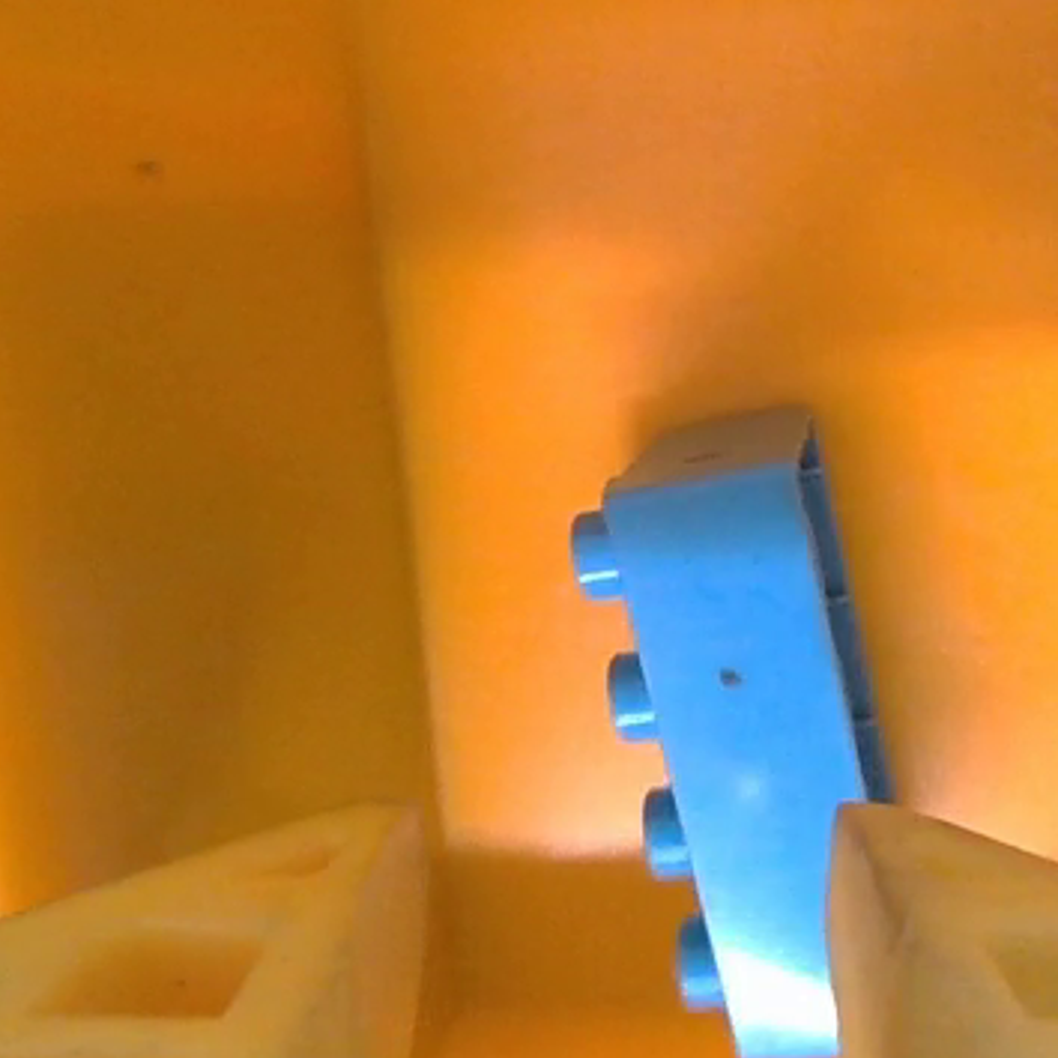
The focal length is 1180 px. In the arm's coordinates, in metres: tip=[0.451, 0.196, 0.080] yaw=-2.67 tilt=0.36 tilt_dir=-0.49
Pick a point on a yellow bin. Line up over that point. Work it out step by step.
Yellow bin: pixel (339, 127)
Where the gripper would land: (675, 740)
Error right in the image ~ -0.043 m
Error up in the image ~ 0.063 m
Image right, in the arm's axes = (cos(yaw), sin(yaw)) = (cos(-2.67), sin(-2.67)) = (-0.891, -0.454)
Image up, in the arm's axes = (-sin(yaw), cos(yaw)) = (0.454, -0.891)
Move = error right * image right + error up * image up = -0.043 * (-0.891, -0.454) + 0.063 * (0.454, -0.891) = (0.067, -0.037) m
Goal = tip + move = (0.451, 0.196) + (0.067, -0.037) = (0.518, 0.159) m
Distance to move = sqrt(0.067**2 + (-0.037)**2) = 0.077 m
Lined up already (within 0.02 m)? 0.077 >= 0.02, so no
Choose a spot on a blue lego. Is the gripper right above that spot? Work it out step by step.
Blue lego: pixel (712, 536)
Where the gripper would land: (675, 740)
Error right in the image ~ 0.003 m
Error up in the image ~ 0.022 m
Image right, in the arm's axes = (cos(yaw), sin(yaw)) = (cos(-2.67), sin(-2.67)) = (-0.891, -0.454)
Image up, in the arm's axes = (-sin(yaw), cos(yaw)) = (0.454, -0.891)
Move = error right * image right + error up * image up = 0.003 * (-0.891, -0.454) + 0.022 * (0.454, -0.891) = (0.007, -0.021) m
Goal = tip + move = (0.451, 0.196) + (0.007, -0.021) = (0.458, 0.175) m
Distance to move = sqrt(0.007**2 + (-0.021)**2) = 0.022 m
Lined up (within 0.02 m)? 0.022 >= 0.02, so no
